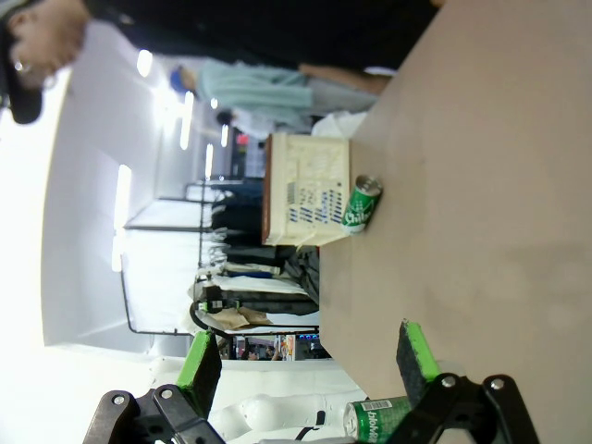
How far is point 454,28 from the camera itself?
0.346 m

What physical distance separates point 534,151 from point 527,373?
19.4 centimetres

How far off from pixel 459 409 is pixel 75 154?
9.675 feet

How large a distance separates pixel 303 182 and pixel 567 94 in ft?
2.125

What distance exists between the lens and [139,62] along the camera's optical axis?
3.225 m

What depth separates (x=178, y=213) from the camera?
252.5 cm

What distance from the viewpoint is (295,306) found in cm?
204.3

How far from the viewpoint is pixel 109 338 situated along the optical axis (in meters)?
2.527

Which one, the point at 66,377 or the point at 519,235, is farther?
the point at 66,377

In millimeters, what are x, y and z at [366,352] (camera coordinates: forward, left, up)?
(659, -144, -259)

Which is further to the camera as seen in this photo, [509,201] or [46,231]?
[46,231]

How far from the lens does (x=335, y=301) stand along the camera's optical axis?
37.99 inches

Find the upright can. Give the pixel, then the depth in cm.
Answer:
(379, 419), 30.5 cm

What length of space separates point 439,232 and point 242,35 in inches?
18.56

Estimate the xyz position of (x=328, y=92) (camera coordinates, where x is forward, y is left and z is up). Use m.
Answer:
(1.767, -0.174, 0.750)

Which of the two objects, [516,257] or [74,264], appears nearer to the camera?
[516,257]

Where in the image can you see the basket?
(305,190)

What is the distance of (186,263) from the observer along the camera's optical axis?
2.375m

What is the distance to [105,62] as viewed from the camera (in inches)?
101.46
